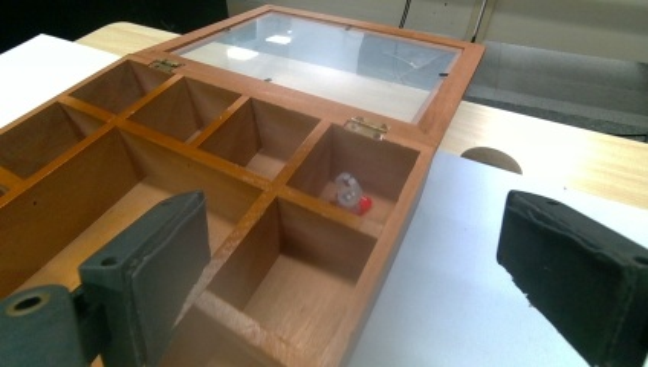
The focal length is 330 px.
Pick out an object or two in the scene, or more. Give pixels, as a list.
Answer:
- glass lid [321,58]

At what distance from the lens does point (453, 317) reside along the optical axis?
17.6 centimetres

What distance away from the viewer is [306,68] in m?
0.287

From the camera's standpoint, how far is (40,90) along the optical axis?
1.089 feet

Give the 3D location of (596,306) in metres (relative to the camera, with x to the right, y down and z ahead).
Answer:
(0.055, 0.025, 0.066)

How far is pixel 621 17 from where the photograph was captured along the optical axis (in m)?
1.108

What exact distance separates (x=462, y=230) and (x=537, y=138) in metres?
0.153

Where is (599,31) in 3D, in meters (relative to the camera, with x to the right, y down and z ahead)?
(0.963, -0.528, 1.150)

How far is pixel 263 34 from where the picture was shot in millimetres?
341

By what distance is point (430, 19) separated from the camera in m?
1.300

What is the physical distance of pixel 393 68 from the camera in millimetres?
289

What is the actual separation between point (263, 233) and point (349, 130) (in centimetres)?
8.1

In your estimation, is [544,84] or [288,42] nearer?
[288,42]

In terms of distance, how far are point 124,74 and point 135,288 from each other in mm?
270

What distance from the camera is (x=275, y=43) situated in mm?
325

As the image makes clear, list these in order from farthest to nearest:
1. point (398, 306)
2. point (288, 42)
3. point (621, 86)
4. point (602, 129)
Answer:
point (621, 86) > point (602, 129) > point (288, 42) > point (398, 306)

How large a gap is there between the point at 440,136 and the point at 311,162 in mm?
80

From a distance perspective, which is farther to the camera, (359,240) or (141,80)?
(141,80)
